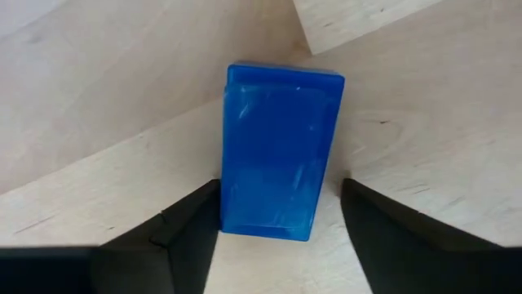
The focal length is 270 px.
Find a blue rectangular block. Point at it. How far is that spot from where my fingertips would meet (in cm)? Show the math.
Where the fingertips would meet: pixel (285, 190), depth ≈ 10.9 cm
Blue rectangular block: pixel (279, 151), depth ≈ 7.8 cm
Ahead = object depth - fingertip depth = 7.8 - 10.9 = -3.1 cm
Right of the fingertips ≈ -0.5 cm
Down from the fingertips ≈ -1.7 cm
Distance = √(ahead² + right² + down²) = √((-3.1)² + (-0.5)² + (-1.7)²) = 3.6 cm
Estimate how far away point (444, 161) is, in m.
0.10
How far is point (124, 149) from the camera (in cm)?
9.8
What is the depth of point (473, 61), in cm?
8.3
